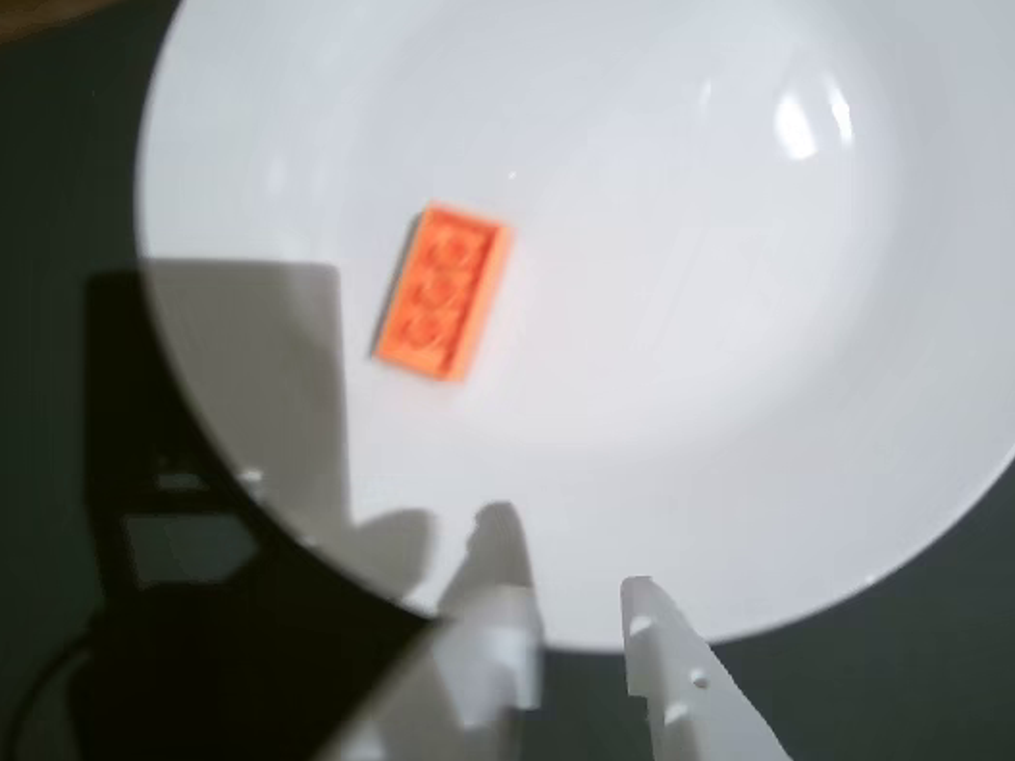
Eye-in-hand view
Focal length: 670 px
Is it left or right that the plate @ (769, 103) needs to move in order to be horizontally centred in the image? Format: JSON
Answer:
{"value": "left"}
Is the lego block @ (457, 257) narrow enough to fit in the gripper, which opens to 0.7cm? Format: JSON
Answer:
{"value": false}
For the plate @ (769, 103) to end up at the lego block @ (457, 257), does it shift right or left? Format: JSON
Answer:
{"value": "left"}
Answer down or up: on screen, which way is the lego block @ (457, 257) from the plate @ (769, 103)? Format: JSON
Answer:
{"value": "down"}
